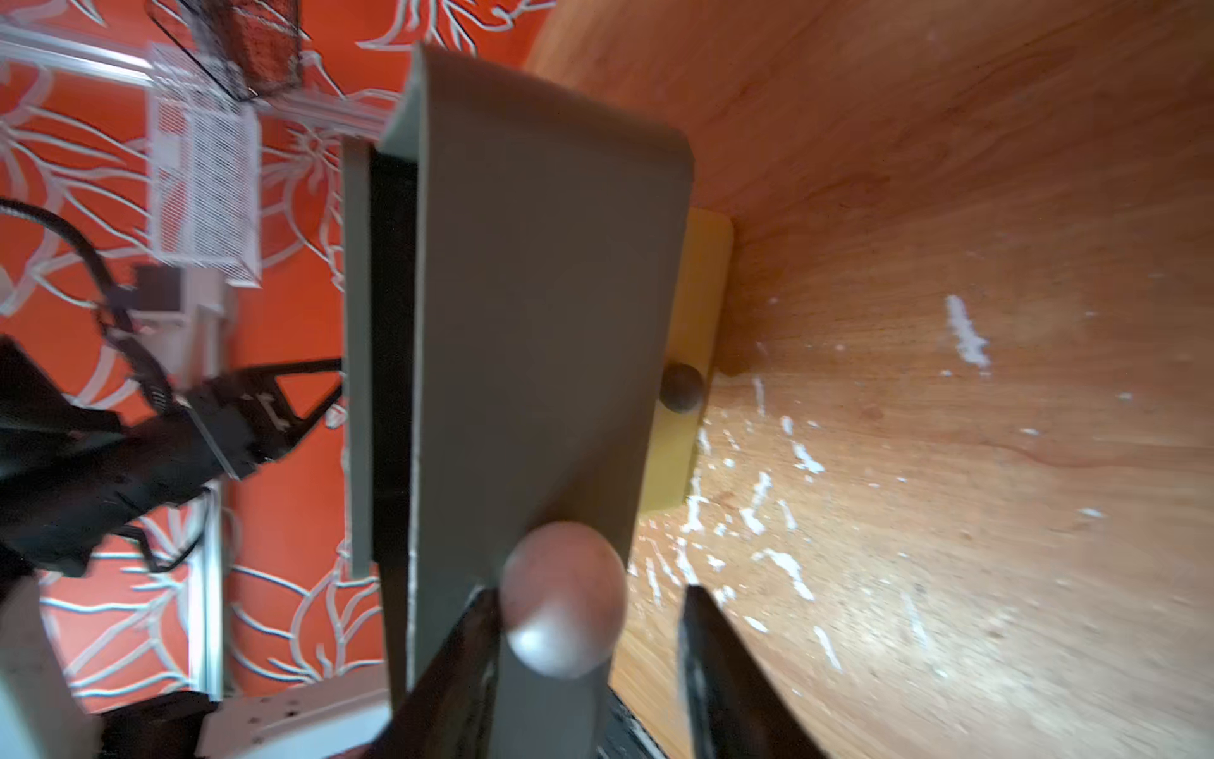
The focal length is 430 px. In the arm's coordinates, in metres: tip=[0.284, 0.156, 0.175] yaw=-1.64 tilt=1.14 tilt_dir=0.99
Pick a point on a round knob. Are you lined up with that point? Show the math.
Round knob: at (564, 618)
Where the gripper would land if it went straight down: (957, 508)
Offset right in the image: about 0.008 m, after correcting for the viewing angle (in raw pixels, the point is left of the landing spot)
Offset up in the image: about 0.006 m, after correcting for the viewing angle (in raw pixels, the point is below the landing spot)
Image right, in the arm's axes = (cos(yaw), sin(yaw)) = (cos(-1.64), sin(-1.64)) = (-0.069, -0.998)
Image up, in the arm's axes = (-sin(yaw), cos(yaw)) = (0.998, -0.069)
Move = offset right * image right + offset up * image up = 0.008 * (-0.069, -0.998) + 0.006 * (0.998, -0.069) = (0.005, -0.008) m
Target = tip + move = (0.284, 0.156) + (0.005, -0.008) = (0.289, 0.148) m
Distance to move = sqrt(0.005^2 + (-0.008)^2) = 0.009 m
Lined up (within 0.02 m)? 0.009 < 0.02, so yes
